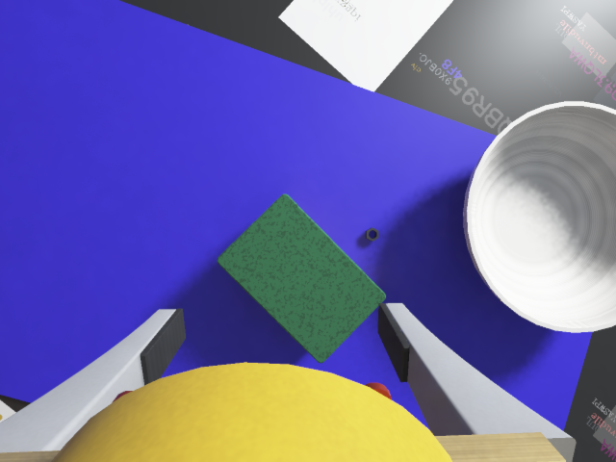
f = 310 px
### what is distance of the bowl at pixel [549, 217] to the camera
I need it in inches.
10.1 in

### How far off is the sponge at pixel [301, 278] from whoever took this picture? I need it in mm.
208 mm

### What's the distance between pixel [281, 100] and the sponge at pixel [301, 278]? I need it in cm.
14.1 cm

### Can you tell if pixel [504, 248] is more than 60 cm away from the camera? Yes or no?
no

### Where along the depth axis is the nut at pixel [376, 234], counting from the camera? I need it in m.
0.245 m

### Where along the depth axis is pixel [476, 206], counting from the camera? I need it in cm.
24.5 cm

